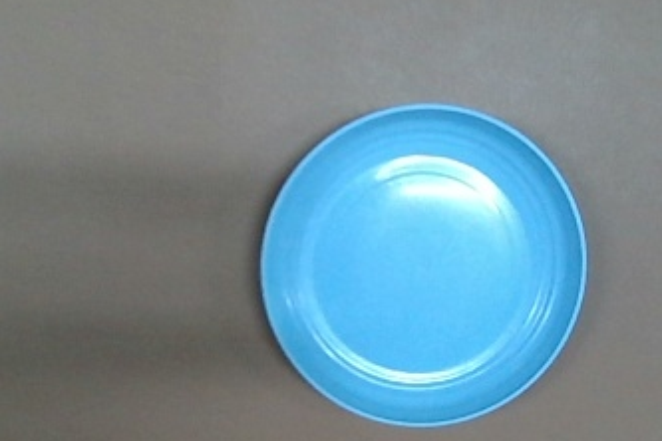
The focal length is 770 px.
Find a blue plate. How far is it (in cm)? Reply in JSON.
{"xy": [428, 261], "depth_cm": 48.1}
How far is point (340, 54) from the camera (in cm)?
45.3
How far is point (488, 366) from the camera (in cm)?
49.2
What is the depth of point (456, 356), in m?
0.493
